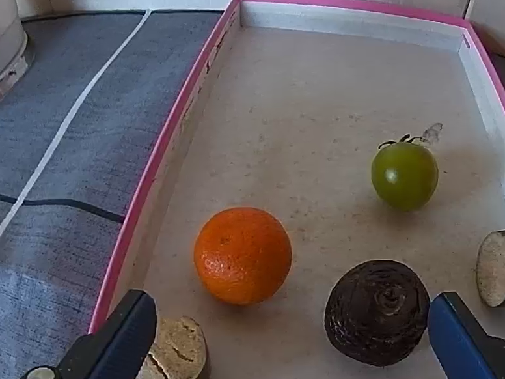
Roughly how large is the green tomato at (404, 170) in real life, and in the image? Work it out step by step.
Real span: about 3.3 cm
Edge pixels: (404, 140), (404, 210)
Span in the image = 210 - 140 = 70 px
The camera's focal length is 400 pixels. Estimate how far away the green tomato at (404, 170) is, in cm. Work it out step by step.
Depth = focal length * real span / span in the image = 400 * 3.3 / 70 = 18.9 cm
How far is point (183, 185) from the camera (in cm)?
20.1
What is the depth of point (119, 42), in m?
0.291
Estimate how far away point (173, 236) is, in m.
0.182
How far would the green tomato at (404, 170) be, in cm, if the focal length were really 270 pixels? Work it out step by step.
Depth = focal length * real span / span in the image = 270 * 3.3 / 70 = 12.7 cm
